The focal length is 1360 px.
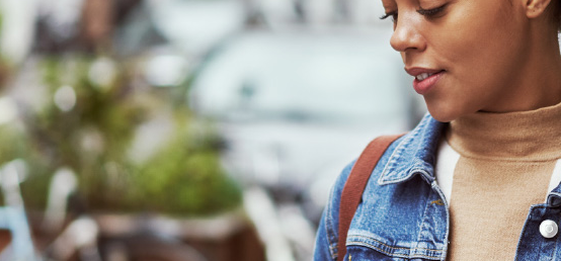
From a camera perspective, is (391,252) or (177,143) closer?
(391,252)

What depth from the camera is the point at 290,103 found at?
288 inches

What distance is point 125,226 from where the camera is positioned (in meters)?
5.37

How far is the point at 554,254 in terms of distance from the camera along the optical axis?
1591 mm

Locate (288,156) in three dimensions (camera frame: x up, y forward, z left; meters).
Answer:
(-0.13, 6.99, -0.04)

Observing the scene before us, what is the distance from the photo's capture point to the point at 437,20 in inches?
62.5

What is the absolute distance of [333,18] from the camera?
366 inches

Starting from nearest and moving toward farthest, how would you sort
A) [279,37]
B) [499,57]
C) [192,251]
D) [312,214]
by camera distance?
[499,57] → [192,251] → [312,214] → [279,37]

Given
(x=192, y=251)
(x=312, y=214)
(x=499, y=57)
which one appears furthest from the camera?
(x=312, y=214)

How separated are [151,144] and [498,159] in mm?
4384

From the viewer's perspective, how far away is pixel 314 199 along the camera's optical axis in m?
6.47

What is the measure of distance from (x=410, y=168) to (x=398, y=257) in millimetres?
114

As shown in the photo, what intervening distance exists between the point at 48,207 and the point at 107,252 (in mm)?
304

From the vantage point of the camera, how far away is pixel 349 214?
71.2 inches

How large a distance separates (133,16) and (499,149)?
32945 millimetres

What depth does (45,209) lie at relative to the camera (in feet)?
18.1

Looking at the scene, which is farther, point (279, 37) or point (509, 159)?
point (279, 37)

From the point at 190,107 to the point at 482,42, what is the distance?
5.17 meters

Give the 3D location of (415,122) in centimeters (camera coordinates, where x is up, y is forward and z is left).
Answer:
(4, 699, -70)

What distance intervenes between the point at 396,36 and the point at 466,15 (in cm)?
9

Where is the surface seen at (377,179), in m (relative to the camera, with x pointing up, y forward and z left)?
(-0.06, 1.79, -0.13)

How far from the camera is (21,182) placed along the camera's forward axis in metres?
5.51
